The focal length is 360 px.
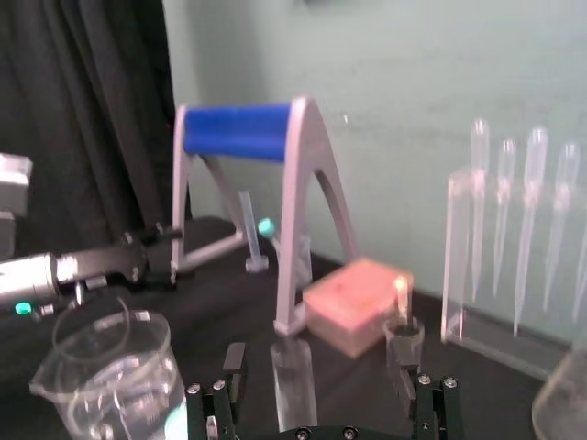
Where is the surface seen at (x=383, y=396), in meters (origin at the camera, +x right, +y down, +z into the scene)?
(0.085, 0.168, 0.354)

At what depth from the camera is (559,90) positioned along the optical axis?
52.5 centimetres

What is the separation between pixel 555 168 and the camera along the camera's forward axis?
0.56 metres

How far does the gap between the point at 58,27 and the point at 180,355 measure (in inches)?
36.50

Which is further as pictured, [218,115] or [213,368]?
[218,115]

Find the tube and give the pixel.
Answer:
[293, 390]

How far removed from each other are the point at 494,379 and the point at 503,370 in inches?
0.63

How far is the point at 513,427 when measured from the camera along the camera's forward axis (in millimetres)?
307

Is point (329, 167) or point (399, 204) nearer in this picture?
point (329, 167)

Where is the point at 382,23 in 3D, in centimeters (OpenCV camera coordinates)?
(16.4, -39.2, 69.2)

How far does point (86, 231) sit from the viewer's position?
111.4 centimetres

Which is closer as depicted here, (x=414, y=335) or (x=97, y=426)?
(x=97, y=426)

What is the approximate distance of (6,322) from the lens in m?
0.56

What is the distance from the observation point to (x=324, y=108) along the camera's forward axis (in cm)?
87.6

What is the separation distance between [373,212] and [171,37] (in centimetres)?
99.8

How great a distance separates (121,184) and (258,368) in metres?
0.82

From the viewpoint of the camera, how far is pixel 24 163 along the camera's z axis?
33.0 centimetres

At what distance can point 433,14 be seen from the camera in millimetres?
619
